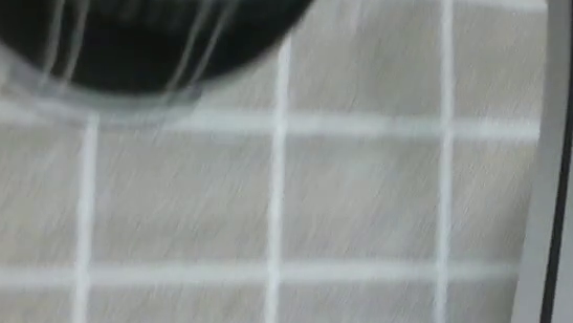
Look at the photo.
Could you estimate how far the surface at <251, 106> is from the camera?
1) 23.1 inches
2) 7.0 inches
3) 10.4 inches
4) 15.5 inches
3
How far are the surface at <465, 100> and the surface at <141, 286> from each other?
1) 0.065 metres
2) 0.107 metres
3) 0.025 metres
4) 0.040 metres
2
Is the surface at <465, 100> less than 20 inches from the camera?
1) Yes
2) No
1
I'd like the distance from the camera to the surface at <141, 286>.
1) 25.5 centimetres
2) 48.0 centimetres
1
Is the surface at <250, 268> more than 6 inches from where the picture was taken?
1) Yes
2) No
1
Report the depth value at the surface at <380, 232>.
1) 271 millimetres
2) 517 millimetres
1
